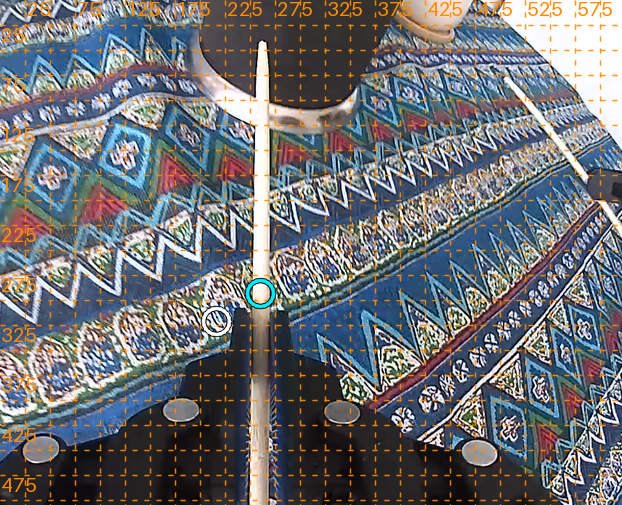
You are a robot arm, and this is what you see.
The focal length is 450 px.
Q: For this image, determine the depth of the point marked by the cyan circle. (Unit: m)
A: 0.132
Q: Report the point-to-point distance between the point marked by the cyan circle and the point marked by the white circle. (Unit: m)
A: 0.054
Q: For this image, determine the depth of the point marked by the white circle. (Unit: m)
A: 0.178
